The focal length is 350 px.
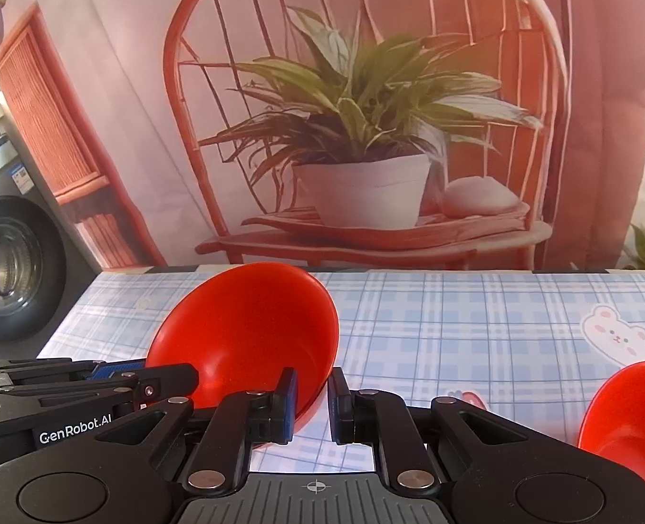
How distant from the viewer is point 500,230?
1.217ft

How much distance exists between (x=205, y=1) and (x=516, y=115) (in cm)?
31.2

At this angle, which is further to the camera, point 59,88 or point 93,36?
point 59,88

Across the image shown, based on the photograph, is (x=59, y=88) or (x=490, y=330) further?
(x=59, y=88)

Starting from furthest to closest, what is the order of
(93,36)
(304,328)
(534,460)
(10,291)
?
(10,291), (93,36), (304,328), (534,460)

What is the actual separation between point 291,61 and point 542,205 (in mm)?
302

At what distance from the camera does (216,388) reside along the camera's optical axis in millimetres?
191

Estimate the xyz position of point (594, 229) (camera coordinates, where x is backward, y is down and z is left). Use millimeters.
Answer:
(-337, -47, -330)

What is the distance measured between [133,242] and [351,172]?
14.14 inches

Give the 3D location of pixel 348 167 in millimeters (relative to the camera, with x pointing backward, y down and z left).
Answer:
(-357, -97, -27)

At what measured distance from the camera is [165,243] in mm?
493

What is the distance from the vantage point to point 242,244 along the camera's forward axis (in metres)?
0.471

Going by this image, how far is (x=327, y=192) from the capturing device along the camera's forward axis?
38.6 centimetres

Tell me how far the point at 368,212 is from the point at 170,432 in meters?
0.342

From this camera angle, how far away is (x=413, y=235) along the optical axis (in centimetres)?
39.0

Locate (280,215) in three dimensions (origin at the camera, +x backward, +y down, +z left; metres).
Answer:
(-0.427, -0.057, 0.051)

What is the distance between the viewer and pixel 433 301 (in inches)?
10.77

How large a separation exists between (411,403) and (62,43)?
53.5 centimetres

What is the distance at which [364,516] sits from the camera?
0.045m

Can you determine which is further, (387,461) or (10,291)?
(10,291)

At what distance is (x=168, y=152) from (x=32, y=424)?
0.380 m

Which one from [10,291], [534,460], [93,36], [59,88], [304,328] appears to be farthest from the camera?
[10,291]

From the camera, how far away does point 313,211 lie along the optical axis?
40.9cm
